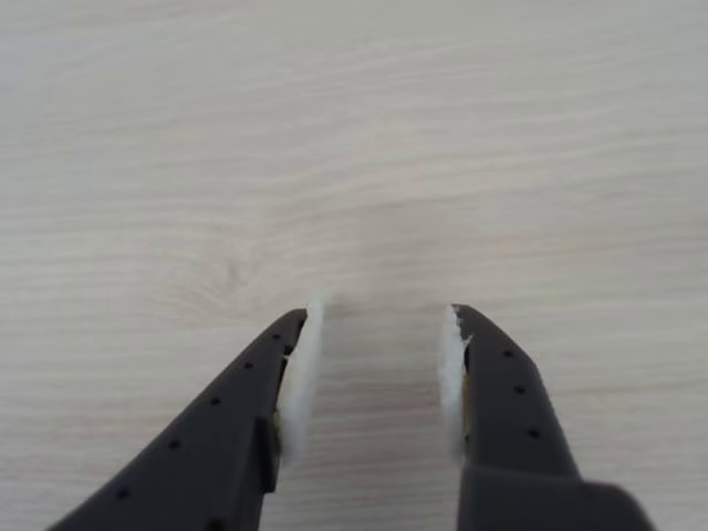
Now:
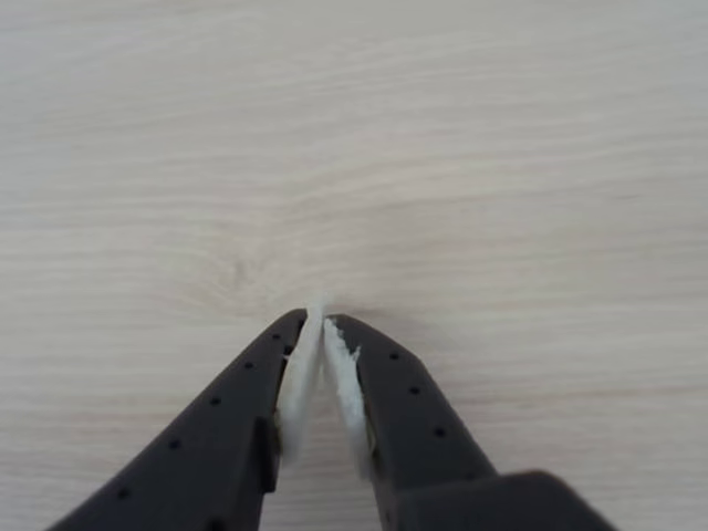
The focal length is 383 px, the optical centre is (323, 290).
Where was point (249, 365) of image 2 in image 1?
on the gripper
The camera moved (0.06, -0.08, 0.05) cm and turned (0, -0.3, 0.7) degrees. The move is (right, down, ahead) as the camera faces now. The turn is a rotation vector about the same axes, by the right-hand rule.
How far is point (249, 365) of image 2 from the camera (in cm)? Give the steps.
Same point in image 1: it moves with the camera, so can't triangulate
Depth ~ 8.6 cm
